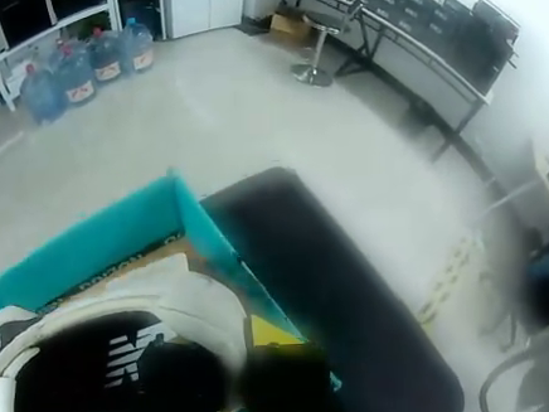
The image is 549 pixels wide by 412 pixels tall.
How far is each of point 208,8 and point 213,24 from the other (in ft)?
0.72

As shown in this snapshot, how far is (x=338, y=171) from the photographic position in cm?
161.7

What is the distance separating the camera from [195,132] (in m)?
1.56

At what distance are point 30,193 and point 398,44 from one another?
3.24 metres

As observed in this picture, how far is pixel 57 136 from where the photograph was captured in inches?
53.10

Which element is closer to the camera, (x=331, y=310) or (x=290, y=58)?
(x=331, y=310)

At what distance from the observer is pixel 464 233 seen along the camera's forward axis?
1.61 meters

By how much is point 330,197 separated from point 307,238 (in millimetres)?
1101

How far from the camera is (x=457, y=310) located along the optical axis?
4.269 ft

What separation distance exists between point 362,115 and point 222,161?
1.23 m

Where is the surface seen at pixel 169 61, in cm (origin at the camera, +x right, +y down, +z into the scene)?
(-86.5, -127.8, 193.3)

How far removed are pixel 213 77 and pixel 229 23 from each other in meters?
1.13

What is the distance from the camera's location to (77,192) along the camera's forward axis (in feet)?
3.94

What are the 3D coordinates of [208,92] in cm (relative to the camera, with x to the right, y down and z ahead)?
(-46.1, -83.6, 178.0)

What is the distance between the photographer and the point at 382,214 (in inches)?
60.02

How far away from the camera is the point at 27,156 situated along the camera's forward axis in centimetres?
122.1

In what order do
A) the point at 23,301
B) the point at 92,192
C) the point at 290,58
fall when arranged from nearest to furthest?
the point at 23,301, the point at 92,192, the point at 290,58

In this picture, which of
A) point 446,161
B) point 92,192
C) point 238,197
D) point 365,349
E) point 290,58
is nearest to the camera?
point 365,349

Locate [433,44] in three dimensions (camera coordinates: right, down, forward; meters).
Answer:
(1.237, -1.201, 1.454)

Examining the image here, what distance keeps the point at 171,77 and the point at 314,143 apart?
1.22 m

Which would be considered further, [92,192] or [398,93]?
[398,93]

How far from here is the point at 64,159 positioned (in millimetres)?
1279

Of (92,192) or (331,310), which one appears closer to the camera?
(331,310)
